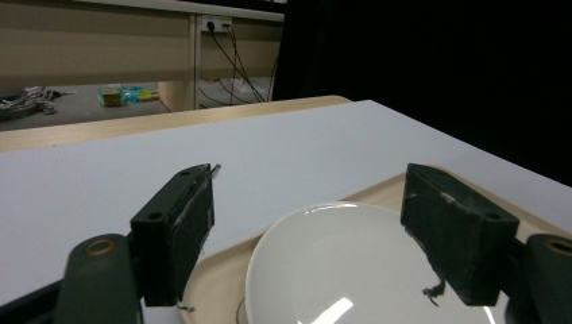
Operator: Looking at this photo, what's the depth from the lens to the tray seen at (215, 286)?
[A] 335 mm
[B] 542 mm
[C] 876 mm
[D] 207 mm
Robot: D
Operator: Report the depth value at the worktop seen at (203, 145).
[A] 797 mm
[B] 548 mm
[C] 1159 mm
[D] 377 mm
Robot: D
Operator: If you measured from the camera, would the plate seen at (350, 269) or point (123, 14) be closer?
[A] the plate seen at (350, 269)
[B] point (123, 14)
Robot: A
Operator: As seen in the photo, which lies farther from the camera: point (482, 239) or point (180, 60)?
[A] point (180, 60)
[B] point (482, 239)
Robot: A
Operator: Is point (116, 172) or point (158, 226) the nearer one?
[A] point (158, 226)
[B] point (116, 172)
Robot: A
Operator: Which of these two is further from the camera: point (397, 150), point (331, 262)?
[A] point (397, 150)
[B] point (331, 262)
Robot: A
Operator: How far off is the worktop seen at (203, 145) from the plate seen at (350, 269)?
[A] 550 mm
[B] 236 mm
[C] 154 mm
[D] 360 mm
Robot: B
